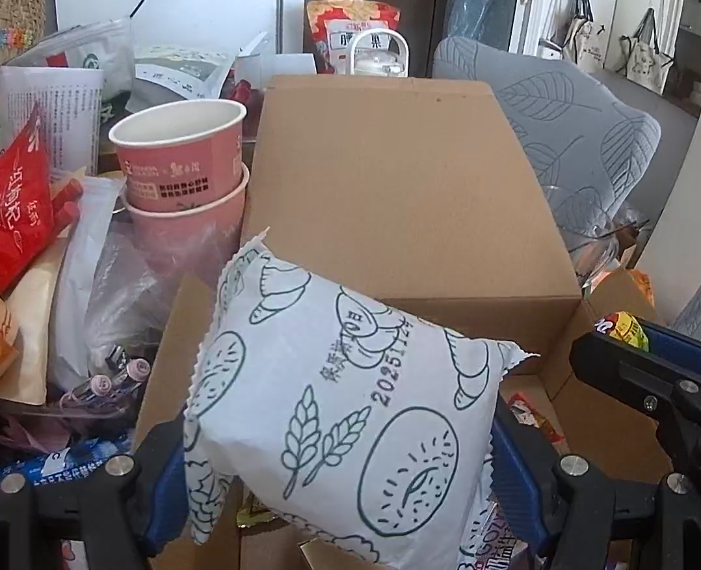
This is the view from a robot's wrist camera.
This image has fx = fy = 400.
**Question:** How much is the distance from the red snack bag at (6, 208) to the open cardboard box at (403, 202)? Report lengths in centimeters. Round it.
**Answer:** 31

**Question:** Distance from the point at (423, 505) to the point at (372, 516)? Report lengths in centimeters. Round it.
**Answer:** 1

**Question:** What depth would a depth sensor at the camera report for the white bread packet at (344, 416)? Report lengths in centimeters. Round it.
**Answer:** 7

